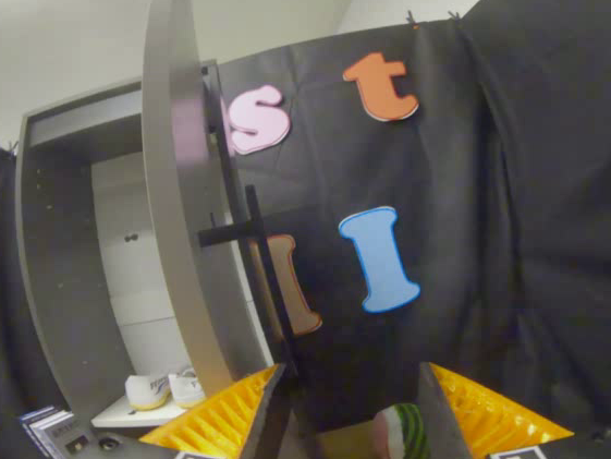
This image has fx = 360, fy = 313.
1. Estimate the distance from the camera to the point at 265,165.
97.3 cm
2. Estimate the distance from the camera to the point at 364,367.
86.8 cm
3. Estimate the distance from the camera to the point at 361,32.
99.2 cm
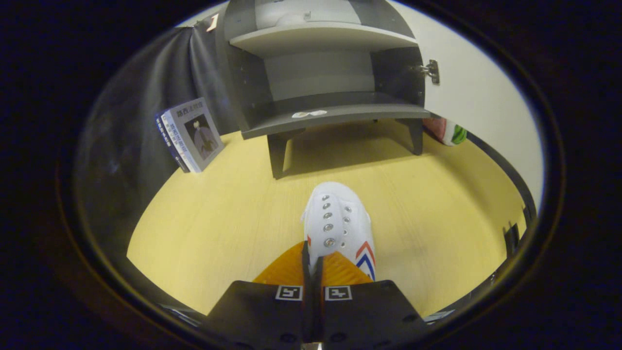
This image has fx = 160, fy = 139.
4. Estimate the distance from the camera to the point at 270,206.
26.2 cm
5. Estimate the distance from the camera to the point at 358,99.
30.5 cm
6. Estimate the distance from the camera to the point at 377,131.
39.8 cm
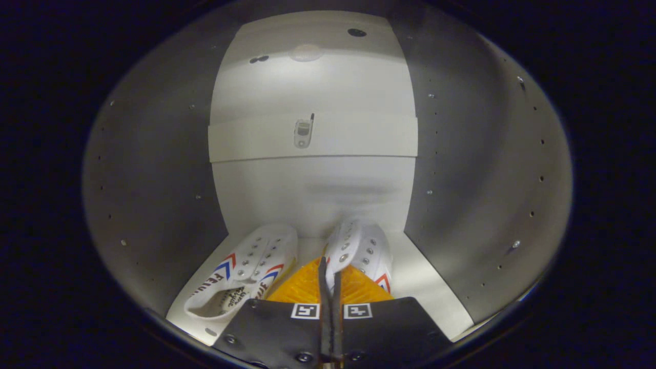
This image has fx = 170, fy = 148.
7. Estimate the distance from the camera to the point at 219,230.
24.3 cm
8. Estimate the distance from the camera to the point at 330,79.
19.7 cm
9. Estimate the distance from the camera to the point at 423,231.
22.0 cm
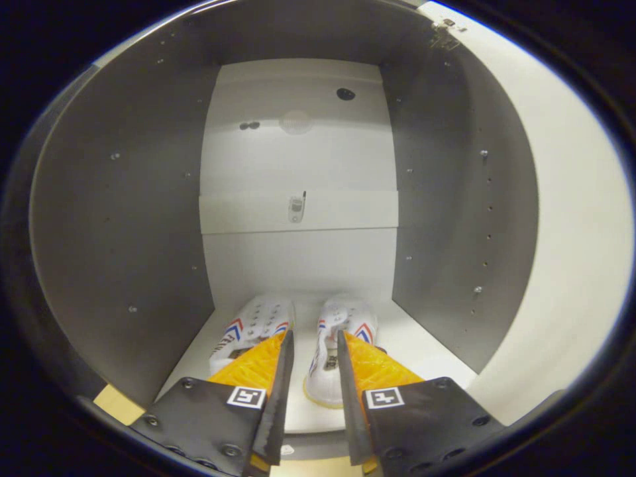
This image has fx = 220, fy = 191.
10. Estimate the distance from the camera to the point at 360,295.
38.5 cm
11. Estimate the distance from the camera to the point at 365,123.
33.9 cm
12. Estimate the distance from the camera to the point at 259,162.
32.4 cm
